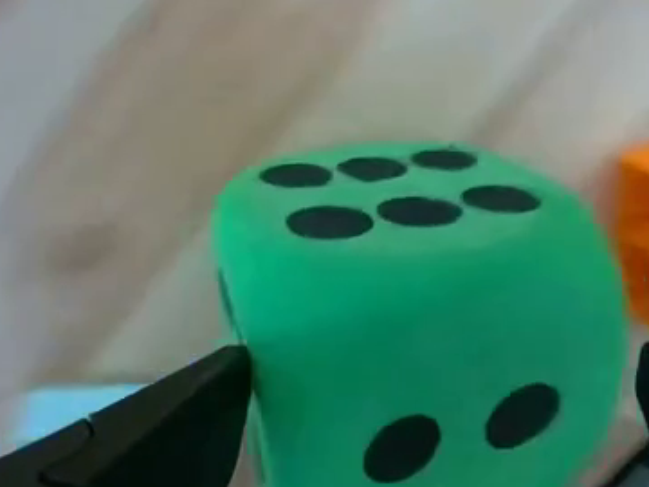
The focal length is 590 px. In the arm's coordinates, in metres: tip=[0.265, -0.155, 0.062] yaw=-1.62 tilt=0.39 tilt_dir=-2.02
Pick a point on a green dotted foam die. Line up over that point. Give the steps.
Green dotted foam die: pixel (424, 293)
Spot straight below the gripper: (450, 366)
Error right in the picture ≈ -0.006 m
Error up in the picture ≈ 0.018 m
Picture right, in the arm's axes = (cos(yaw), sin(yaw)) = (cos(-1.62), sin(-1.62)) = (-0.049, -0.999)
Picture up, in the arm's axes = (-sin(yaw), cos(yaw)) = (0.999, -0.049)
Move = error right · picture right + error up · picture up = -0.006 · (-0.049, -0.999) + 0.018 · (0.999, -0.049) = (0.018, 0.005) m
New position = tip + move = (0.265, -0.155) + (0.018, 0.005) = (0.283, -0.150) m
Length of the move = √(0.018² + 0.005²) = 0.019 m
Lined up to begin with (within 0.02 m)? 0.019 < 0.02, so yes
